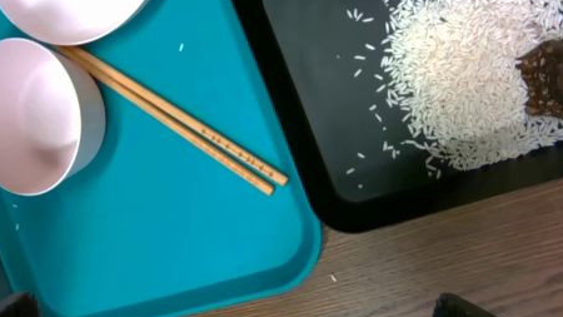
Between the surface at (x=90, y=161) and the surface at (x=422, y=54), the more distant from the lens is the surface at (x=90, y=161).
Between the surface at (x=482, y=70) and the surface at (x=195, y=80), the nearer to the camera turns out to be the surface at (x=482, y=70).
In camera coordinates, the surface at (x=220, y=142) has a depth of 300 millimeters.
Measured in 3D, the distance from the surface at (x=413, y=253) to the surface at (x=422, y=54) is 131 millimeters.
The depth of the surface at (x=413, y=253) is 285 millimeters.
